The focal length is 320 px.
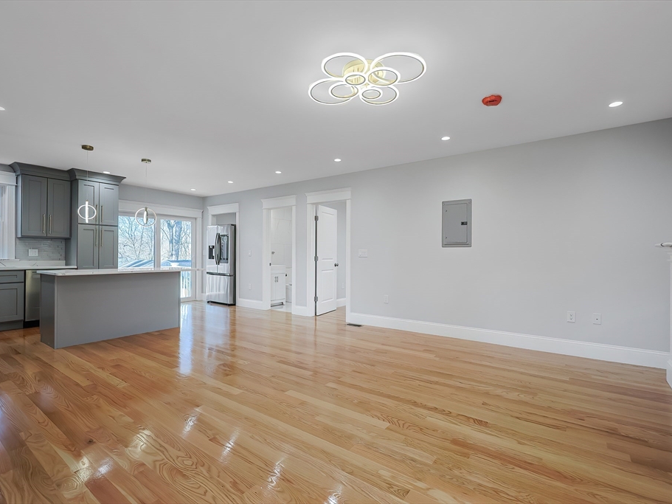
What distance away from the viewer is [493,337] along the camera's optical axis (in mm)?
4291

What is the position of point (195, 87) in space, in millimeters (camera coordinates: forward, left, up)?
(2799, 1214, 1424)

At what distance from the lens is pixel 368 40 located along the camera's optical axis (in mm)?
2181

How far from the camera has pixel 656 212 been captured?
11.1 feet

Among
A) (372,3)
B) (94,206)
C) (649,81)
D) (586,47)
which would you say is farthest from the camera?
(94,206)

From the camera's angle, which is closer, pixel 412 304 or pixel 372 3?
pixel 372 3

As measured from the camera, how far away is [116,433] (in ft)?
6.87

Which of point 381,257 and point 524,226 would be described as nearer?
point 524,226

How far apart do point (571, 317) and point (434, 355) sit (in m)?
1.68

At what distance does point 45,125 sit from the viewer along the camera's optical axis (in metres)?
3.64

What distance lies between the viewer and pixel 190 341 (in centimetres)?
436

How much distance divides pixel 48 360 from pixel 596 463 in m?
4.94

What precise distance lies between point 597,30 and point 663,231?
2.50 meters

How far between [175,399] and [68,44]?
106 inches

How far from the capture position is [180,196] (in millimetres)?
7730

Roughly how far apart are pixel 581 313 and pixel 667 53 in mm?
2636

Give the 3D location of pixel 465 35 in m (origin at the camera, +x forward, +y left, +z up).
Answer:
(2.10, -0.85, 1.41)

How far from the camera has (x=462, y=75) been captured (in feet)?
8.43

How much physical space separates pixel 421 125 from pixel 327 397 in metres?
2.94

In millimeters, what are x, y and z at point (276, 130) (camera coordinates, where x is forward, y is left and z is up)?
(3761, 695, 1409)

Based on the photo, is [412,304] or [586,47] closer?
[586,47]

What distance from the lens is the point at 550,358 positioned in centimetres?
369

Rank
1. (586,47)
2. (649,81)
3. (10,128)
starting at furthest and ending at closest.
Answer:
1. (10,128)
2. (649,81)
3. (586,47)
